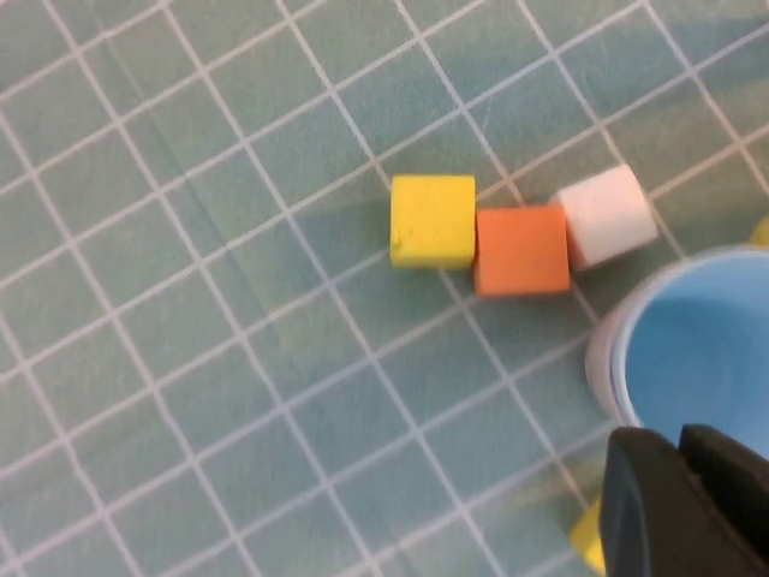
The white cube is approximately 3.5 centimetres in width.
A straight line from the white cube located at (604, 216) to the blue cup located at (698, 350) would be 7.0 centimetres long.
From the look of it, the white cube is 30.9 centimetres from the camera.
